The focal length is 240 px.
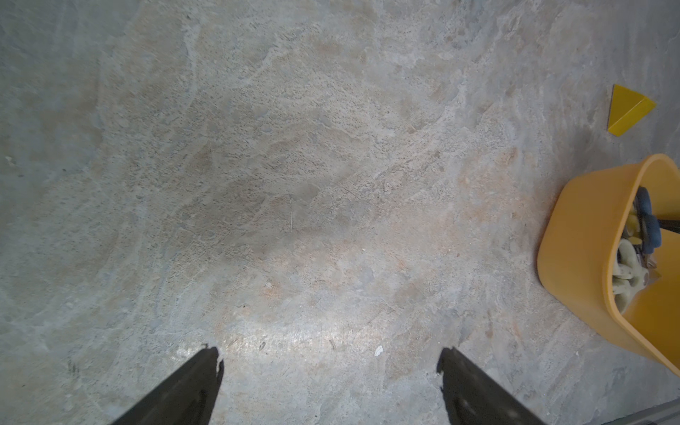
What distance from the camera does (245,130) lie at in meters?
0.17

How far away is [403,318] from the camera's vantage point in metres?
0.21

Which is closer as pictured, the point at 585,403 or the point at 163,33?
the point at 163,33

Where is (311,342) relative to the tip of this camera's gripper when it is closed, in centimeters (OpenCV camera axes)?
(-1.6, 3.7, 9.2)

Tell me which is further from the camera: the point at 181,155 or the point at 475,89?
the point at 475,89

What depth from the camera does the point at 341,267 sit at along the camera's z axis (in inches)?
7.61

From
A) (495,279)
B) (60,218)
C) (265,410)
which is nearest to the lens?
(60,218)

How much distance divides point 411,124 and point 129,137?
206 millimetres

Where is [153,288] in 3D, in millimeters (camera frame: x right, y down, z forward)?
(-113, 39, 152)

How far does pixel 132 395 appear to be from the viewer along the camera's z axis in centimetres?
14.9

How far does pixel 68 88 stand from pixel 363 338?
0.25 m

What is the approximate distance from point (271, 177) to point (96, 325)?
135 millimetres

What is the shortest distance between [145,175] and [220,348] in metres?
0.12

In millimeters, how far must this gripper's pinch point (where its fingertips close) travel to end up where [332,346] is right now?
107

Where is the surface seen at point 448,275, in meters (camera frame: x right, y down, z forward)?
(0.114, 0.048, 0.230)

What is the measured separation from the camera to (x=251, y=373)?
0.17 meters

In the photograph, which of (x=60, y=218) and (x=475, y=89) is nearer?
(x=60, y=218)

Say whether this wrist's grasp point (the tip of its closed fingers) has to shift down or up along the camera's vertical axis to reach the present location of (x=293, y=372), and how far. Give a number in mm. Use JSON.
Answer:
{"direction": "down", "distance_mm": 57}

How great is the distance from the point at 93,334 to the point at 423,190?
10.03 inches

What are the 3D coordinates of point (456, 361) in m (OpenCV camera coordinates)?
(0.043, 0.044, 0.081)

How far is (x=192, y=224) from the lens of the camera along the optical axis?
157 millimetres

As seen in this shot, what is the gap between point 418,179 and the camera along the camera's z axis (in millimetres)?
214

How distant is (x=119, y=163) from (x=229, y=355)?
0.445ft

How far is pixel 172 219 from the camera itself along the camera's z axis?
0.504ft

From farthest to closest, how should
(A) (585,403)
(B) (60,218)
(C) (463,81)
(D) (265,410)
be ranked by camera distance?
(A) (585,403) > (C) (463,81) > (D) (265,410) > (B) (60,218)

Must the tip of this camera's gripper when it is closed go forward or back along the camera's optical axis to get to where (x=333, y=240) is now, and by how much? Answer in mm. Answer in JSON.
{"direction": "forward", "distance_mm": 95}

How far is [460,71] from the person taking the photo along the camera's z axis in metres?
0.23
